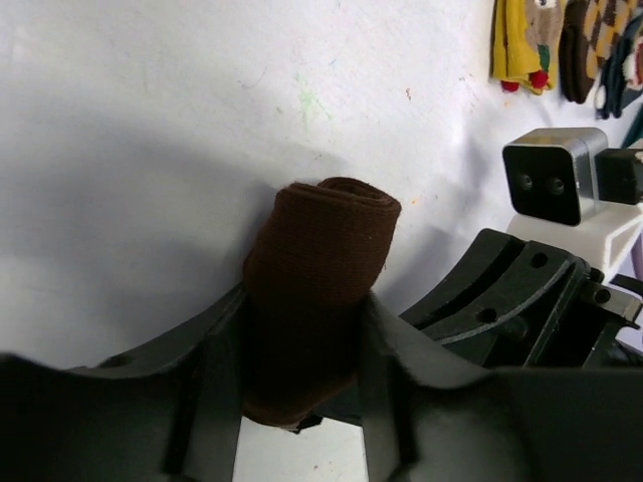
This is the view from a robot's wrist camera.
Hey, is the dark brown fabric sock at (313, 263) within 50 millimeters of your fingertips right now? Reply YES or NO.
YES
